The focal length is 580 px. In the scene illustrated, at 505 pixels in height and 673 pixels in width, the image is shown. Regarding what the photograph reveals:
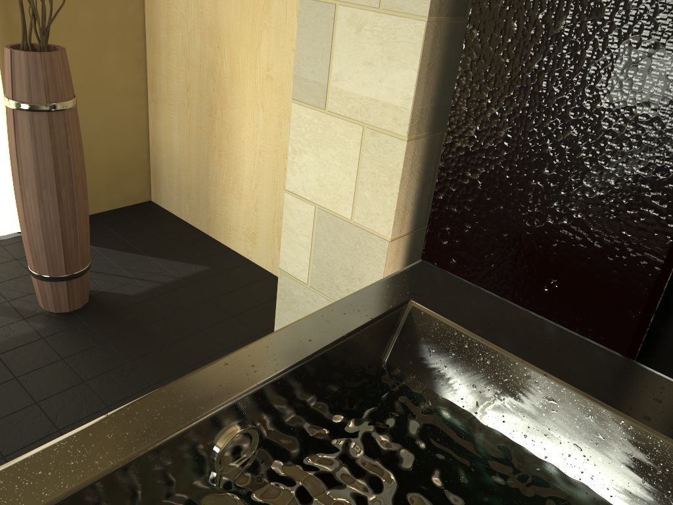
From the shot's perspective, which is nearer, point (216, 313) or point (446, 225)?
point (446, 225)

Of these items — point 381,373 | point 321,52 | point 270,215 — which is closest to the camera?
point 381,373

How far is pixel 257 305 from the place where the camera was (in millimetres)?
2452

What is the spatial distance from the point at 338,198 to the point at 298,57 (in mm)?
449

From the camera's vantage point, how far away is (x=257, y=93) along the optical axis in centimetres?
244

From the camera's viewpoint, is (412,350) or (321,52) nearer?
(412,350)

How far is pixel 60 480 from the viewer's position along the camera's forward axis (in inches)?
27.8

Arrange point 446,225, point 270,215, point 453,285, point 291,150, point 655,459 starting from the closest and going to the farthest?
point 655,459, point 453,285, point 446,225, point 291,150, point 270,215

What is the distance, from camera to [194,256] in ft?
9.07

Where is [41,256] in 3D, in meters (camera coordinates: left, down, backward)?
(1.07, 0.05, -2.12)

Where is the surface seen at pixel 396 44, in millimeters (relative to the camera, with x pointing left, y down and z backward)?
(-159, -525, -1537)

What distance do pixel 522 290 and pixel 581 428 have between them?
0.57 metres

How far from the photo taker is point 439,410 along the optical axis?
1058mm

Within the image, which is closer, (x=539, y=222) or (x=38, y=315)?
(x=539, y=222)

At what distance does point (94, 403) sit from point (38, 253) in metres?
0.63

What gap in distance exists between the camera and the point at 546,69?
4.29 ft

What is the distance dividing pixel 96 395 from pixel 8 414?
252 mm

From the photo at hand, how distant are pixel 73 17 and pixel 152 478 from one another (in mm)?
2440

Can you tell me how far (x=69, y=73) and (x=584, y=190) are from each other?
1.65m

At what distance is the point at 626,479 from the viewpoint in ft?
2.98

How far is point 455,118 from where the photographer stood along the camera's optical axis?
1.50 metres

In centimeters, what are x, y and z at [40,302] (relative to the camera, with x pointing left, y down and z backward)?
(115, 23, -226)

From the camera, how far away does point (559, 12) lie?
1.26 meters
